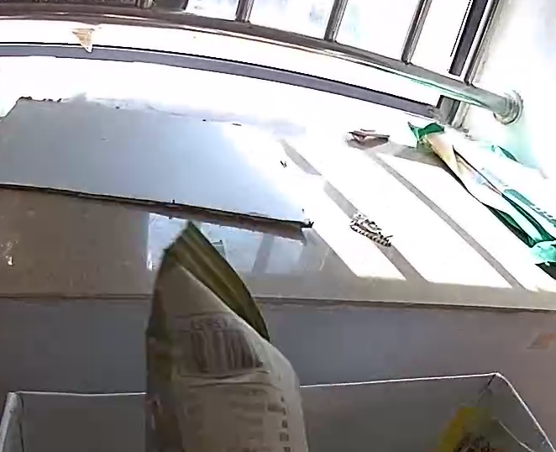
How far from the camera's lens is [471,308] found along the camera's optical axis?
1.220 ft

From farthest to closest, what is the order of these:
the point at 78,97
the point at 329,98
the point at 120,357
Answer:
the point at 329,98, the point at 78,97, the point at 120,357

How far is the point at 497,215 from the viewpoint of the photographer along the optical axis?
22.81 inches

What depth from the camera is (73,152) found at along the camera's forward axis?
0.405 meters

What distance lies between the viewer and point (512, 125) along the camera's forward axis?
82.8cm

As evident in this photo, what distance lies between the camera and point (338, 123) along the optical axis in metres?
0.699

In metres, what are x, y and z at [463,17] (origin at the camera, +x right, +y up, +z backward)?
(0.322, 0.373, -0.810)

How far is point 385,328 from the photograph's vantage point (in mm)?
345

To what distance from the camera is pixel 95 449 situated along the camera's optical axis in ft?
0.714

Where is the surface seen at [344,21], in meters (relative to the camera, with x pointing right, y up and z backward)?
(0.097, 0.291, -0.688)

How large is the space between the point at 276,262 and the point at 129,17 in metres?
0.424

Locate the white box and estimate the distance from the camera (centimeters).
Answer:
(35, 422), 19.9 centimeters

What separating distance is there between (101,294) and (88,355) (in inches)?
1.55

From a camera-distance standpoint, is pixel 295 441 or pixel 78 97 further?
pixel 78 97

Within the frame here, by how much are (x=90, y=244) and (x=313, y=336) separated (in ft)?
0.499

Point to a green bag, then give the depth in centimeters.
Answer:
(539, 212), 54.2 centimeters

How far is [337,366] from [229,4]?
499mm

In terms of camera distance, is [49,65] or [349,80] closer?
[49,65]

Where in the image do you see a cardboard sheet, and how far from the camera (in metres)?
(136, 161), 0.414 metres

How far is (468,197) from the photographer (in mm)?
598
